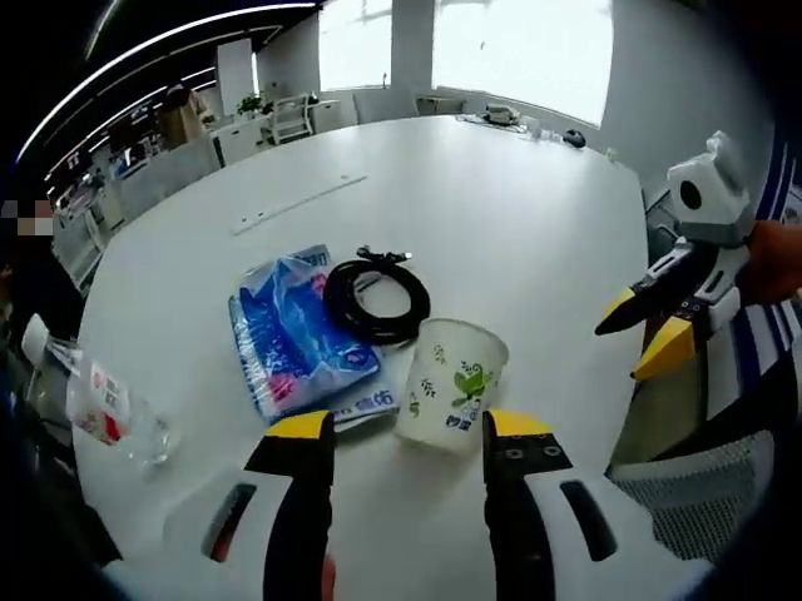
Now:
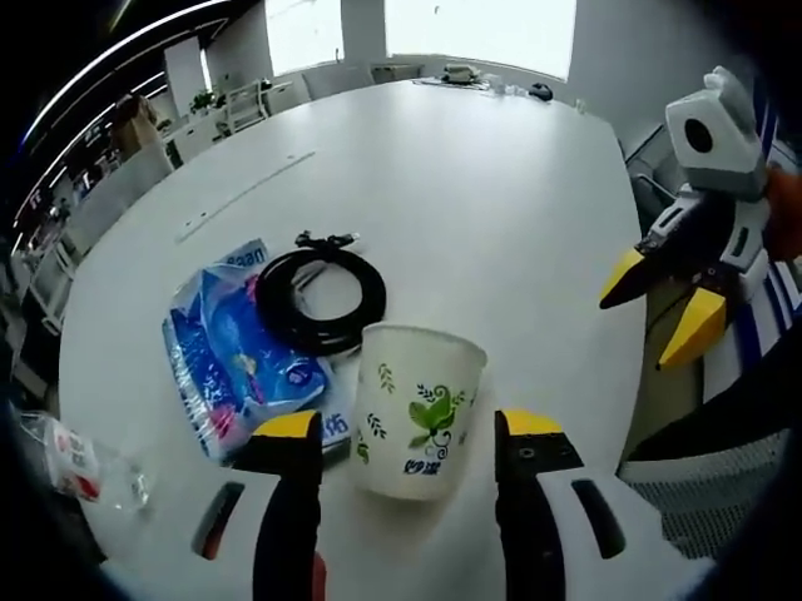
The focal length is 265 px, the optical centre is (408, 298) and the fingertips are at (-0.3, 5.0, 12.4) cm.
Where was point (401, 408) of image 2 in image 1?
[449, 376]
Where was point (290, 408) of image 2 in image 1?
[348, 380]
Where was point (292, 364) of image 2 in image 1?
[350, 348]
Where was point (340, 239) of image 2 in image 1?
[395, 256]
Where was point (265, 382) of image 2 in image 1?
[327, 358]
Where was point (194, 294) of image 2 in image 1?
[266, 279]
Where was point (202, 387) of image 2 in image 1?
[264, 356]
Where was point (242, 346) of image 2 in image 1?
[308, 328]
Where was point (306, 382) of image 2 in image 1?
[363, 362]
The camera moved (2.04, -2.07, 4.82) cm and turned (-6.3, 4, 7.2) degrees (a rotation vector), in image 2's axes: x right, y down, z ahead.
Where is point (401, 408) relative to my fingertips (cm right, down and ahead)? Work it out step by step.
In image 1: (449, 376)
Lens distortion: small
Without the rotation = (449, 376) rotated by (6.3, -4, -7.2) degrees = (437, 340)
Shift in y = 340 - 408 = -68 px
Pixels from centre = 340 - 298 = 42 px
Depth = (focal length * move down - pixels from centre * move ahead) / shift = (265 * (-2.07) - 42 * 4.82) / (-68) = (-548.55 - 202.44) / (-68) = -750.99 / (-68) = 11.0 cm
Right of the camera ~ -0.3 cm
Down from the camera ~ 4.8 cm
Offset = (right, down, depth) - fingertips = (-0.3, 4.8, 11.0) - (-0.3, 5.0, 12.4) = (0.0, -0.2, -1.4) cm
Would the fingertips close on that exact spot? yes
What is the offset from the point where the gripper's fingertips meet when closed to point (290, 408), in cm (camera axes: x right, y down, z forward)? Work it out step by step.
In image 1: (348, 380)
Lens distortion: too large to triangulate
Depth ~ 13.2 cm
Right of the camera ~ -6.8 cm
Down from the camera ~ 6.3 cm
Offset = (right, down, depth) - fingertips = (-6.8, 6.3, 13.2) - (-0.3, 5.0, 12.4) = (-6.5, 1.3, 0.8) cm
Would the fingertips close on that exact spot? no
